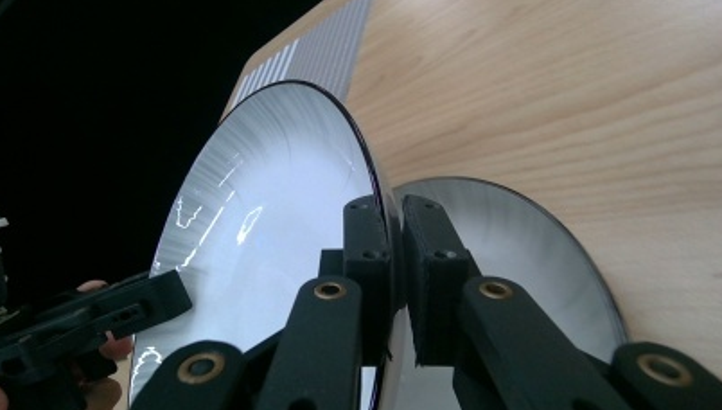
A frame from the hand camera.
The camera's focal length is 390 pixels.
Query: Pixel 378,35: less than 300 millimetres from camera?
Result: No
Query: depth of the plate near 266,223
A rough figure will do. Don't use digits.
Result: Two hundred two millimetres
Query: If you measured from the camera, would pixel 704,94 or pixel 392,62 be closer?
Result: Pixel 704,94
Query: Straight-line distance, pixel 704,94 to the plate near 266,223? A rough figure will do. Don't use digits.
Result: Two hundred twelve millimetres
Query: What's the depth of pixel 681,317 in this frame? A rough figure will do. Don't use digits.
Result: One hundred forty-four millimetres
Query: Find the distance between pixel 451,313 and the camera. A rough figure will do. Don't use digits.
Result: Seventy-eight millimetres
